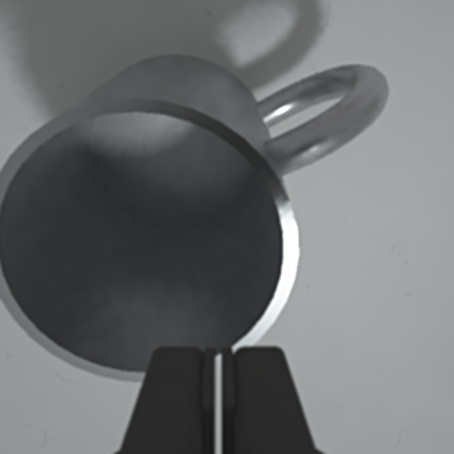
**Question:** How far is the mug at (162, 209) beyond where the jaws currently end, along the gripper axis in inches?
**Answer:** 4.7

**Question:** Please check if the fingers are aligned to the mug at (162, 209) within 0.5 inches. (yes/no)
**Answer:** No.

